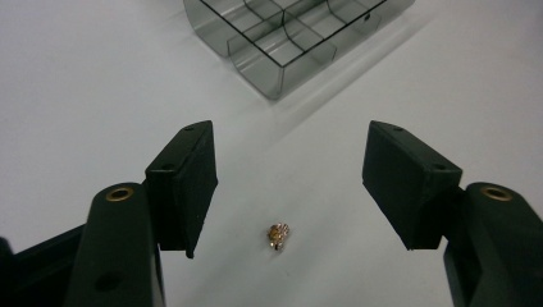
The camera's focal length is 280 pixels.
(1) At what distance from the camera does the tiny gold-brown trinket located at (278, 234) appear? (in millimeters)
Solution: 173 millimeters, roughly.
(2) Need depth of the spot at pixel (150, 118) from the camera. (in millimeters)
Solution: I'd say 216 millimeters.
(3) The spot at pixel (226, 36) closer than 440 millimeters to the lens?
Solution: Yes.
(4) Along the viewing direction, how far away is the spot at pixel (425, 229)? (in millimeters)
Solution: The depth is 77 millimeters.
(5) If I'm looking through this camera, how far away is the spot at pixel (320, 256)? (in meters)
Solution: About 0.172 meters from the camera.
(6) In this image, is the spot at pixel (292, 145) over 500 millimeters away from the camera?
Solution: No.
